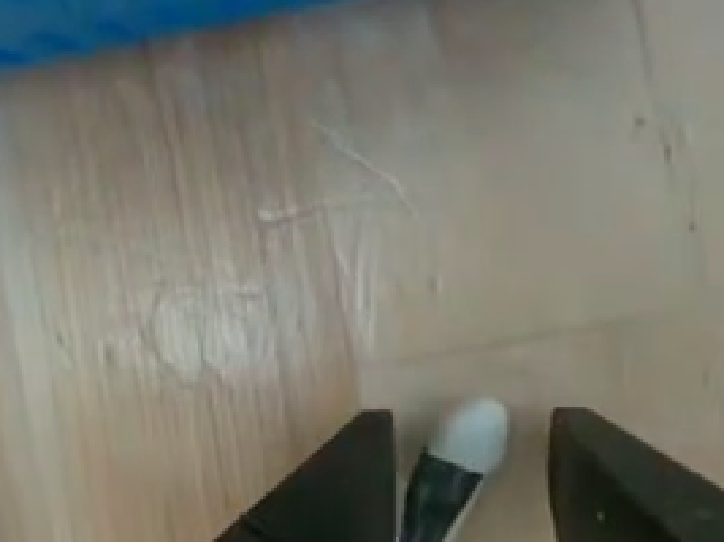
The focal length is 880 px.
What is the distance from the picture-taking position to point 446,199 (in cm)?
11.1

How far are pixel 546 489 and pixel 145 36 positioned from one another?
0.076 meters

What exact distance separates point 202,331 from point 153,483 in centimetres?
2.1

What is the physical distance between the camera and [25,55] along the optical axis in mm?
106

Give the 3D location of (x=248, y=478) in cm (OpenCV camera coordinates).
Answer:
(-1.5, 2.7, 11.3)

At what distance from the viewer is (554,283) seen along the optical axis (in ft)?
0.361

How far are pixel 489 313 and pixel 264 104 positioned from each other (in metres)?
0.039

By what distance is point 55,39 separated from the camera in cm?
9.8

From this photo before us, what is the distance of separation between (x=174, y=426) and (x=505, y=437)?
42 millimetres

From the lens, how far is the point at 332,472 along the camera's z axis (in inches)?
3.31

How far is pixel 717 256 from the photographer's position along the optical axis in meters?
0.108

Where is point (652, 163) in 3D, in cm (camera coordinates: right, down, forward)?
(3.7, -1.3, 10.9)

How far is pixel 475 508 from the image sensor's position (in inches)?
4.35

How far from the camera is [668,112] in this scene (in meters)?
0.109

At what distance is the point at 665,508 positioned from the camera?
75 millimetres

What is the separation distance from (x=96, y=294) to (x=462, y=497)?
5.4 centimetres

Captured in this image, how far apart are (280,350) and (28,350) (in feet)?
0.109

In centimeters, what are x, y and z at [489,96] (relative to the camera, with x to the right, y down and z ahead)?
(1.6, -2.2, 11.1)
